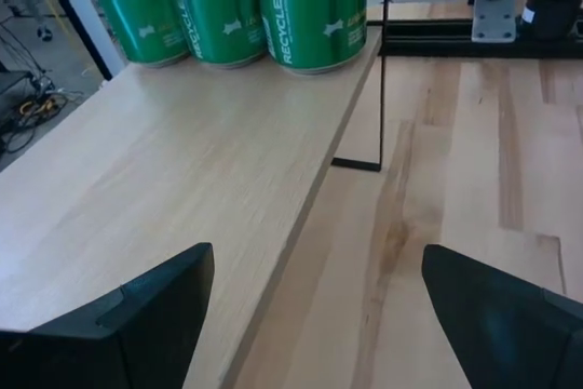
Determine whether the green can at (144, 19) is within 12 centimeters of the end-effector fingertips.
No.

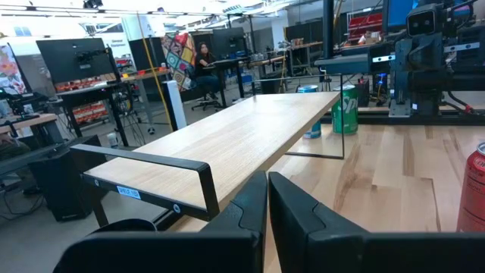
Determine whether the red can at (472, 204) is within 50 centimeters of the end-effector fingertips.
Yes.

